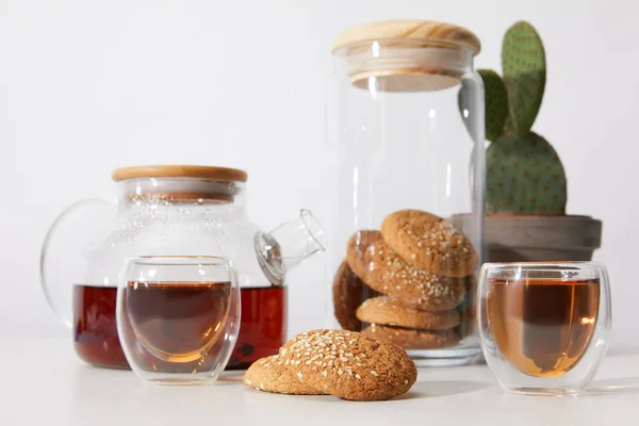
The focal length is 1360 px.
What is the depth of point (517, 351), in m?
0.77
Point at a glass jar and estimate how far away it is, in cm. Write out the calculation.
Pixel: (407, 186)
Endpoints: (404, 23), (420, 362)
Span in the image = sqrt((420 - 404)^2 + (362 - 23)^2) = 339 px
Real span ≈ 23.0 cm
Depth = focal length * real span / span in the image = 1360 * 23.0 / 339 = 92.3 cm
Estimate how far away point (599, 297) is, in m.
0.77
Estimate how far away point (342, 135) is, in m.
0.95
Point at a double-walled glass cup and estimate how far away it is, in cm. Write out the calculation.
Pixel: (544, 324)
Endpoints: (533, 263), (558, 394)
Span in the image = sqrt((558 - 533)^2 + (394 - 263)^2) = 133 px
Real span ≈ 7.6 cm
Depth = focal length * real span / span in the image = 1360 * 7.6 / 133 = 77.7 cm
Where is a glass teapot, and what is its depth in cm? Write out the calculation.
Pixel: (170, 231)
Endpoints: (41, 261), (324, 246)
Span in the image = sqrt((324 - 41)^2 + (261 - 246)^2) = 283 px
Real span ≈ 18.1 cm
Depth = focal length * real span / span in the image = 1360 * 18.1 / 283 = 87.0 cm
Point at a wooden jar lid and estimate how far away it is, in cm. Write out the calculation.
Pixel: (406, 54)
Endpoints: (333, 52), (478, 52)
Span in the image = 478 - 333 = 145 px
Real span ≈ 9.6 cm
Depth = focal length * real span / span in the image = 1360 * 9.6 / 145 = 90.0 cm
